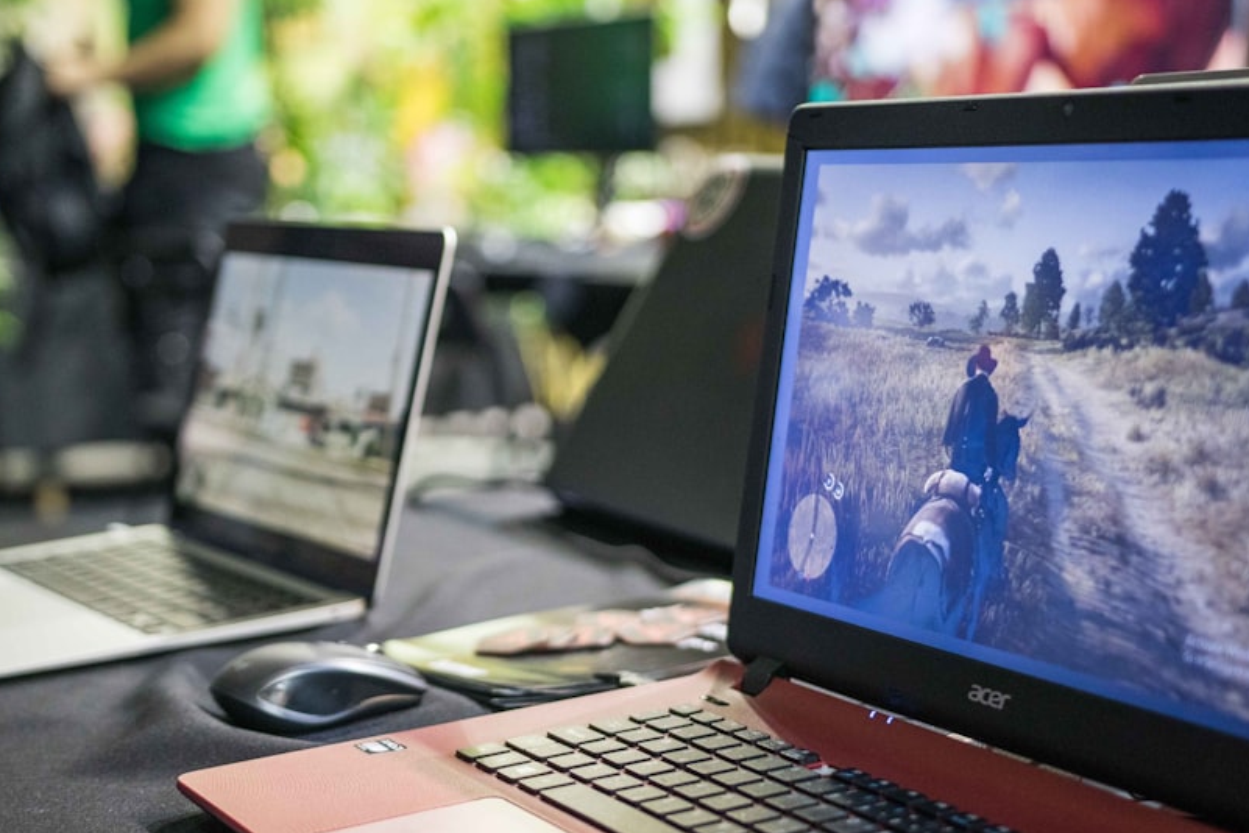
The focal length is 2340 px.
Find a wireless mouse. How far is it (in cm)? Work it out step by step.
Pixel: (312, 685)
Edges: (209, 690), (424, 682)
Apparent span = √((424 − 209)² + (690 − 682)²) = 215 px
Real span ≈ 9.9 cm
Depth = focal length × real span / apparent span = 2340 × 9.9 / 215 = 107.7 cm
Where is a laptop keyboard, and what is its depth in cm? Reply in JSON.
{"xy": [806, 832], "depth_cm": 89.4}
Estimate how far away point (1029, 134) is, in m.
0.978
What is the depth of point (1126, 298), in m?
0.929
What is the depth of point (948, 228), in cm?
101.1
